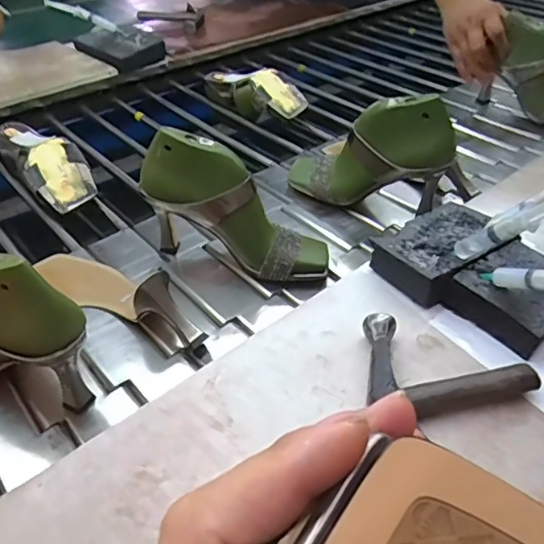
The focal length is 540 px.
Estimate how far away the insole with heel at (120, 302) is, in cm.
57.5
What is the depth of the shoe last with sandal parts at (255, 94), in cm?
96.6
